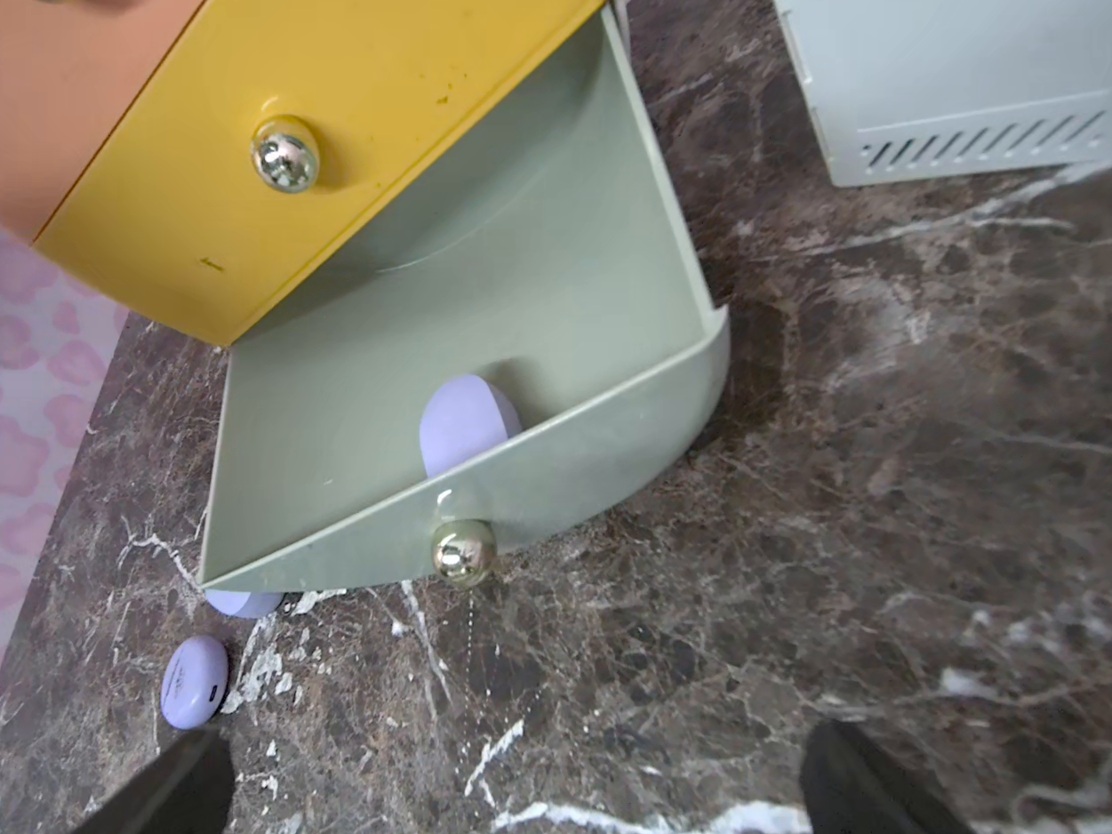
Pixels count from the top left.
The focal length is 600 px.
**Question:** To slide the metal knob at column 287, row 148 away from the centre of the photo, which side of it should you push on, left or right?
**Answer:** right

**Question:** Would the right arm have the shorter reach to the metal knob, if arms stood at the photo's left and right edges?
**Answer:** no

